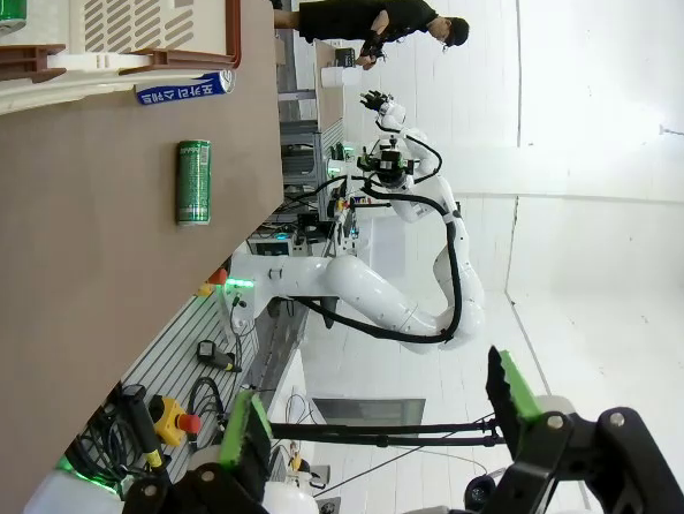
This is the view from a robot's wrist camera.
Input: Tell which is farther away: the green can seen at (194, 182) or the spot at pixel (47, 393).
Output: green can seen at (194, 182)
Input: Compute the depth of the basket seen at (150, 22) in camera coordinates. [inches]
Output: 13.1
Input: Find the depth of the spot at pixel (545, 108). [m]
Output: 3.549
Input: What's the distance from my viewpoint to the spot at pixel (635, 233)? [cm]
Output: 378.2
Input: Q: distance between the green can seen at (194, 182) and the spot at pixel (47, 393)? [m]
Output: 0.382
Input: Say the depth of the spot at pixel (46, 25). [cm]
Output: 29.6
